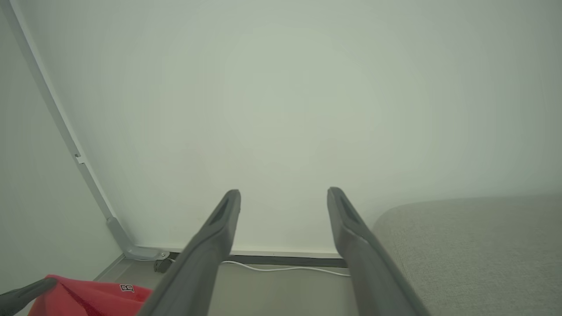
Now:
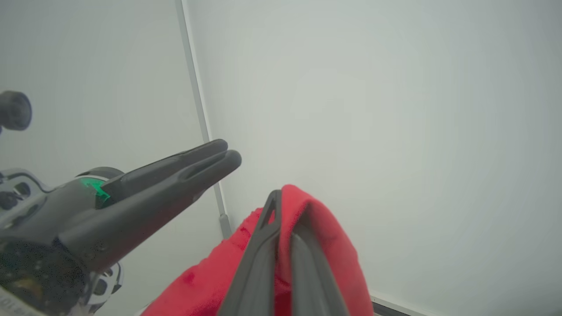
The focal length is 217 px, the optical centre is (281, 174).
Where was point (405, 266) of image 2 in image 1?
[283, 211]
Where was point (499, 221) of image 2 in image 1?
[334, 161]
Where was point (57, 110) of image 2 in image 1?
out of view
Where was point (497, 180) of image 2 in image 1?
[326, 129]
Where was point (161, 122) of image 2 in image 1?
out of view
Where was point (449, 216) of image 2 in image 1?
[303, 163]
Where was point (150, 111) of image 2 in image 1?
out of view
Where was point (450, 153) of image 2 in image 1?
[293, 113]
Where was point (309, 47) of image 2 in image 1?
[159, 16]
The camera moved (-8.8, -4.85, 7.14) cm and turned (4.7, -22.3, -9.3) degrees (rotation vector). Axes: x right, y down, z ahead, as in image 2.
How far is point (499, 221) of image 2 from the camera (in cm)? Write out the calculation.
Same point in image 1: (334, 161)
Lens distortion: too large to triangulate
Depth ≈ 43.6 cm
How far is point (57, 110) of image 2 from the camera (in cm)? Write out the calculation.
Same point in image 1: out of view, so can't triangulate
Depth ≈ 54.0 cm
